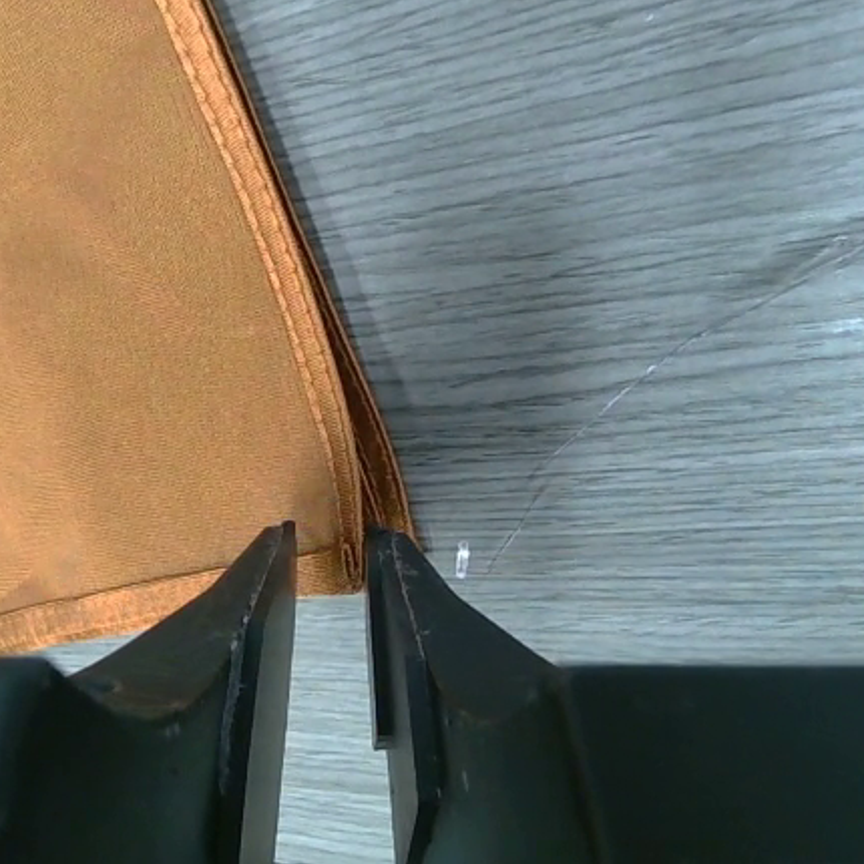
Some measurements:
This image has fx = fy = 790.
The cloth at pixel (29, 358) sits 8.1 centimetres from the gripper's fingertips.
